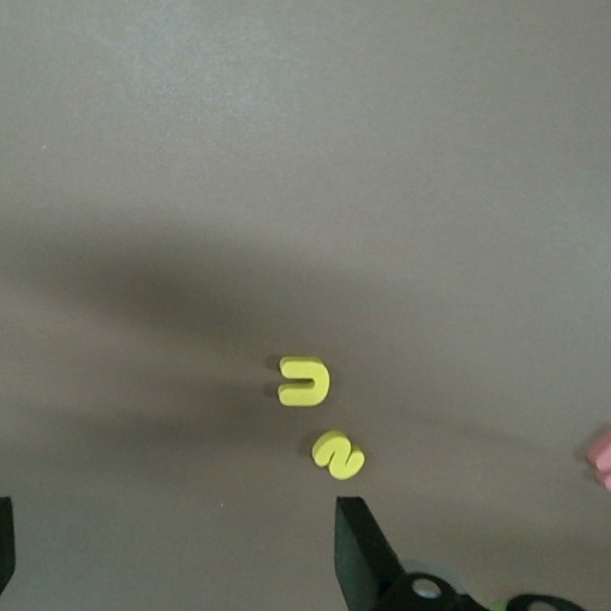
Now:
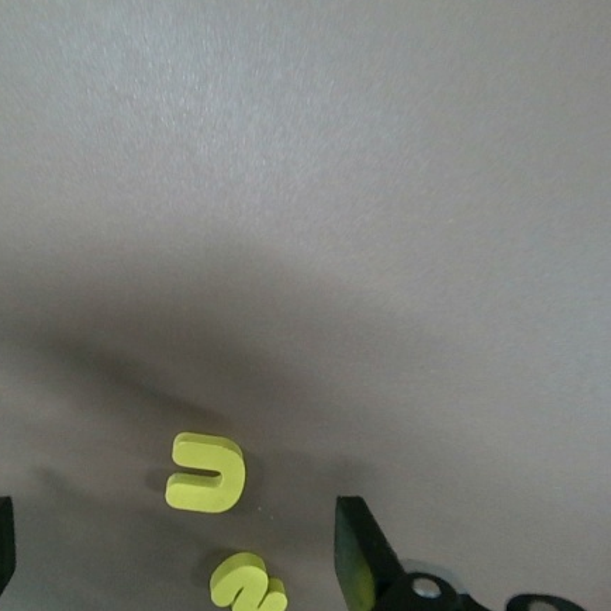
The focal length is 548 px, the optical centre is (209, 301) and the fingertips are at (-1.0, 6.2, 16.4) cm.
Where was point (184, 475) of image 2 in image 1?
[289, 384]
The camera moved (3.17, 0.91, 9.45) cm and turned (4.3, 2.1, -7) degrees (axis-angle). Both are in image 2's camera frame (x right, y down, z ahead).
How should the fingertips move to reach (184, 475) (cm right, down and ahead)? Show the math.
Match in image 1: (289, 384)
Lens distortion: small
With the camera's turn undone = (289, 384) rotated by (-4.3, -2.1, 7) degrees = (256, 434)
Parallax in x = 256 - 184 = 72 px
Pixels from centre = 256 - 209 = 47 px
Depth = (focal length · move right - pixels from centre · move ahead) / parallax = (548 · 3.17 - 47 · 9.45) / 72 = (1737.16 - 444.15) / 72 = 1293.01 / 72 = 18.0 cm
Right of the camera = (x - centre x) · depth / focal length = (184 - 209) · 18.0 / 548 = -0.8 cm
Down from the camera = (y - centre y) · depth / focal length = (475 - 301) · 18.0 / 548 = 5.7 cm
From the fingertips = (right, down, depth) - fingertips = (-0.8, 5.7, 18.0) - (-1.0, 6.2, 16.4) = (0.2, -0.5, 1.6) cm
Would closing now pinch that exact spot? no
